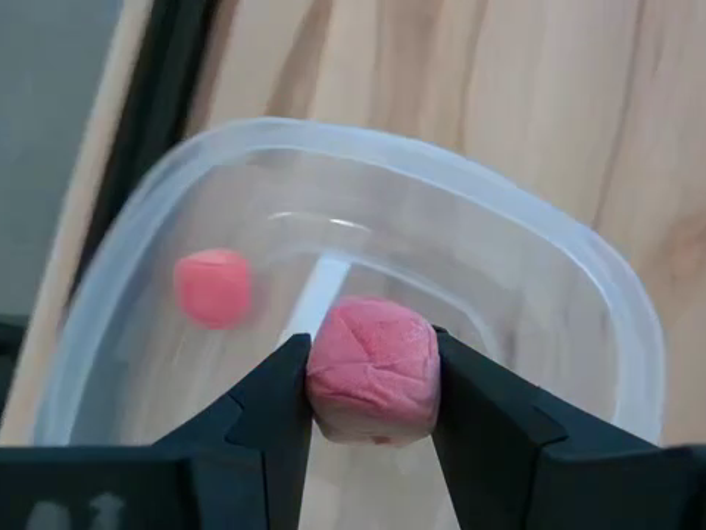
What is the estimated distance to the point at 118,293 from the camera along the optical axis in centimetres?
14.9

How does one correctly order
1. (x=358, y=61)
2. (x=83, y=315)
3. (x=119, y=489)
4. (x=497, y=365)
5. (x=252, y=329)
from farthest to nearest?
(x=358, y=61), (x=252, y=329), (x=83, y=315), (x=497, y=365), (x=119, y=489)

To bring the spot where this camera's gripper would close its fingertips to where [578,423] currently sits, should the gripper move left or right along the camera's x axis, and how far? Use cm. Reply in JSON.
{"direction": "right", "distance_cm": 2.7}

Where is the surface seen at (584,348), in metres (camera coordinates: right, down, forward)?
(0.085, 0.031, 0.180)

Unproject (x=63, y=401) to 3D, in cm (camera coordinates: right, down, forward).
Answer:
(-9.1, 4.3, 14.2)

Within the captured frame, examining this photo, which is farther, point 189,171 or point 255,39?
point 255,39

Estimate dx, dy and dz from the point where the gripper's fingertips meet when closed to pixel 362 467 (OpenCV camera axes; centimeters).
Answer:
(0.1, 5.3, 6.3)

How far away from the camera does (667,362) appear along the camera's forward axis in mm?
178

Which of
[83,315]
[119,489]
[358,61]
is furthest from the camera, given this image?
[358,61]

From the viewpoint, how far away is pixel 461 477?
0.273 ft

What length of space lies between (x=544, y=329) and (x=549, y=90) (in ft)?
0.310

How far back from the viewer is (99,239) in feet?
0.564

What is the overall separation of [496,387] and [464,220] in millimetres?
120

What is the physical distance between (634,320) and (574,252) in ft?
0.106

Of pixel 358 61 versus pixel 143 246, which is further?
pixel 358 61

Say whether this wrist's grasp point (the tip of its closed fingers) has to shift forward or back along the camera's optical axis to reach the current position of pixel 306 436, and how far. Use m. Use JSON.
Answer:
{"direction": "back", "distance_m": 0.022}

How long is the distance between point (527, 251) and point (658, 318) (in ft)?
0.170

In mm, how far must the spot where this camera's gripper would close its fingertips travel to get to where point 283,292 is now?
75

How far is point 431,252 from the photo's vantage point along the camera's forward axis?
0.184 metres

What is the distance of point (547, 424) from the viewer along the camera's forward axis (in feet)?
0.212

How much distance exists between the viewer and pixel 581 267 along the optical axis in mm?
184

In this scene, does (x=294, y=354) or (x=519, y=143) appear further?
(x=519, y=143)

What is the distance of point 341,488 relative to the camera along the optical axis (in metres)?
0.172

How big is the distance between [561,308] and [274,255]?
0.109 m

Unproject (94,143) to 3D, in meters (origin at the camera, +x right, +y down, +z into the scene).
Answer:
(-0.106, -0.050, 0.188)

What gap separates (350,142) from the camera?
0.193 m

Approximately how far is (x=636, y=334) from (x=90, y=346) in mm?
190
